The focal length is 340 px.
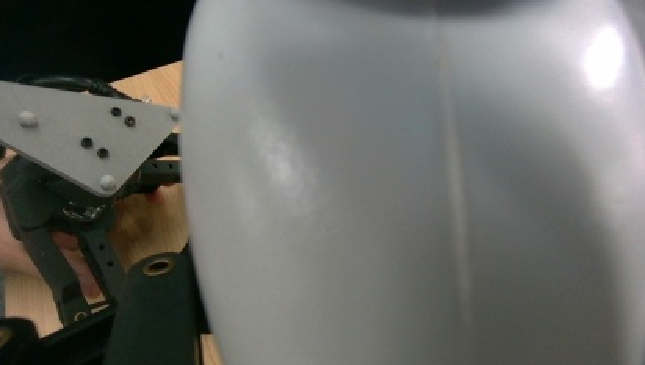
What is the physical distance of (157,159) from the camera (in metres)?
0.223

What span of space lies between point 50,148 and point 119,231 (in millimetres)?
144

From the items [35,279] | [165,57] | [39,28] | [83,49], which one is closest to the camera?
[35,279]

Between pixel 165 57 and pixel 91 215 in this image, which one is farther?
pixel 165 57

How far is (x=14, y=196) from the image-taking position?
0.162 m

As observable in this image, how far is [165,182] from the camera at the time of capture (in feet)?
0.762

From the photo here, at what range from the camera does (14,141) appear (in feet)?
0.432

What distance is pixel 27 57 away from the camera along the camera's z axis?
2.926ft

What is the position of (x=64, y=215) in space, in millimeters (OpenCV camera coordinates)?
(-133, 17, 174)

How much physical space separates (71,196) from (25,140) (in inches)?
1.73

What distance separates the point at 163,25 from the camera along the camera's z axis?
3.484ft

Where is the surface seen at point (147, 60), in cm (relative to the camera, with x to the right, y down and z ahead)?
(-58.5, -40.9, 112.9)

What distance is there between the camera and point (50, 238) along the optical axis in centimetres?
17.0

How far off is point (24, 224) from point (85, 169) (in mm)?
53

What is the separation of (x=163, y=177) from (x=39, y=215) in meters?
0.072

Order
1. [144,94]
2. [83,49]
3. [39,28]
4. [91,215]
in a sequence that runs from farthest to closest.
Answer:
[83,49] → [39,28] → [144,94] → [91,215]

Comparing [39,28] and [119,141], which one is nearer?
[119,141]

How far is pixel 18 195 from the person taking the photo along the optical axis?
16.2cm

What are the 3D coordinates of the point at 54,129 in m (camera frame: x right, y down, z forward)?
(-0.113, -0.022, 0.141)

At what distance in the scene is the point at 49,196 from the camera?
169 mm

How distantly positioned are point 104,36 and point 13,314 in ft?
3.386

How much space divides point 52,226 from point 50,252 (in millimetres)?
15

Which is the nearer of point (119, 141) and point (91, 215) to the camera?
point (119, 141)
